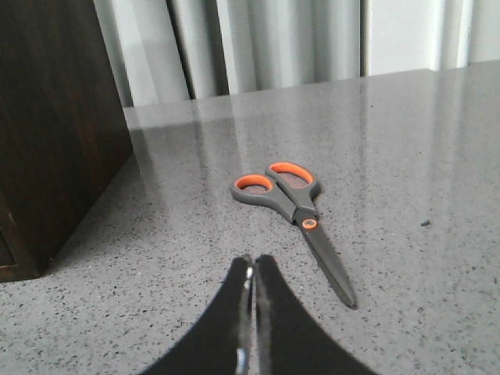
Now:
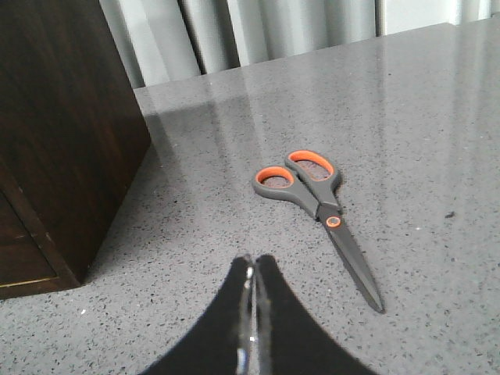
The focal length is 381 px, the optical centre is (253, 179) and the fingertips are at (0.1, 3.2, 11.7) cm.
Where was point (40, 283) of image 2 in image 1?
out of view
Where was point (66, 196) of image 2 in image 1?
[36, 181]
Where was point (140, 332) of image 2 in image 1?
[97, 322]
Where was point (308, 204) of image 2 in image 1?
[285, 208]
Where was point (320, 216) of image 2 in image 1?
[296, 219]
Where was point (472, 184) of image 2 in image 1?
[448, 198]
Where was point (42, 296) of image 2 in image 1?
out of view
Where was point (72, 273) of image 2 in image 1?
[32, 261]
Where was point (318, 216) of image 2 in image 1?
[294, 219]
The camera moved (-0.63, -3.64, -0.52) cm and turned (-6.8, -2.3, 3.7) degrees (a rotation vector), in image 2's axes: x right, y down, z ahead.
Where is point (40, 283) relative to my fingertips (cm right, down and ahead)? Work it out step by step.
Same point in image 1: out of view, so can't triangulate
Depth ≈ 29.5 cm
Right of the camera ≈ -16.3 cm
Down from the camera ≈ 7.9 cm
Offset = (right, down, depth) - fingertips = (-16.3, 7.9, 29.5) - (0.1, 3.2, 11.7) = (-16.4, 4.7, 17.8) cm
Between the fingers? no
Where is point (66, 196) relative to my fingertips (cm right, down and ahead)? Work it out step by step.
Same point in image 1: (36, 181)
Lens distortion: small
Corrected for the turn = (36, 181) rotated by (6.8, 2.3, -3.7) degrees = (54, 149)
Parallax in y = 149 - 196 = -47 px
Pixels from centre = 149 - 179 = -30 px
Depth = (focal length × move down - pixels from centre × move ahead) / parallax = (381 × (-3.64) - (-30) × (-0.52)) / (-47) = (-1386.84 - 15.6) / (-47) = -1402.44 / (-47) = 29.8 cm
Right of the camera ≈ -14.4 cm
Down from the camera ≈ 1.3 cm
Offset = (right, down, depth) - fingertips = (-14.4, 1.3, 29.8) - (0.1, 3.2, 11.7) = (-14.5, -1.9, 18.1) cm
Between the fingers? no
